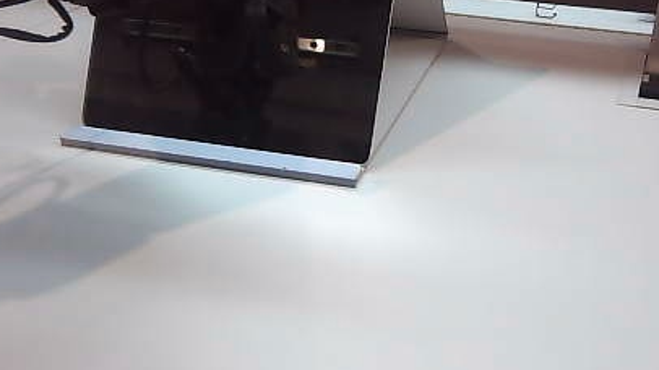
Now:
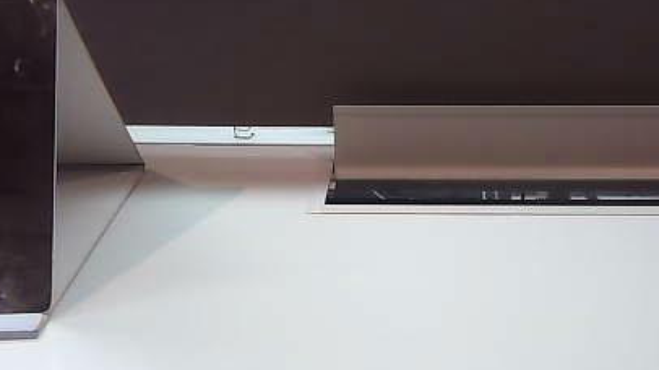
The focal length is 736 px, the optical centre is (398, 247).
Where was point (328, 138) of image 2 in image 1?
[641, 26]
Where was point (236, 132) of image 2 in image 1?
[538, 10]
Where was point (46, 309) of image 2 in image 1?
[364, 161]
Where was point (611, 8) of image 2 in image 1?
out of view
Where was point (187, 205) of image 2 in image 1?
[491, 80]
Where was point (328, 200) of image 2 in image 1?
[642, 93]
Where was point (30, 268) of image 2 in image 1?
[355, 119]
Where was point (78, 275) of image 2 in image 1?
[390, 133]
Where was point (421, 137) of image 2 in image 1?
out of view
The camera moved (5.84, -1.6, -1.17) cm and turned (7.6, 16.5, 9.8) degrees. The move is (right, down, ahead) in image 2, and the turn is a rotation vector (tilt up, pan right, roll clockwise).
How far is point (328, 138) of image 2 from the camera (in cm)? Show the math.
In image 1: (641, 26)
Lens distortion: small
With the camera's turn undone = (641, 26) rotated by (-7.6, -16.5, -9.8) degrees = (388, 119)
Disparity in x = 388 - 328 = 60 px
Pixels from centre = 388 - 398 = -10 px
Depth = (focal length * move right - pixels from centre * move ahead) / disparity = (736 * 5.84 - (-10) * (-1.17)) / 60 = (4298.24 - 11.7) / 60 = 4286.54 / 60 = 71.4 cm
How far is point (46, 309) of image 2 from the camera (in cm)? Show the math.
In image 1: (364, 161)
Lens distortion: small
With the camera's turn undone = (364, 161) rotated by (-7.6, -16.5, -9.8) degrees = (137, 283)
Disparity in x = 137 - 46 = 91 px
Pixels from centre = 137 - 398 = -261 px
Depth = (focal length * move right - pixels from centre * move ahead) / disparity = (736 * 5.84 - (-261) * (-1.17)) / 91 = (4298.24 - 305.37) / 91 = 3992.87 / 91 = 43.9 cm
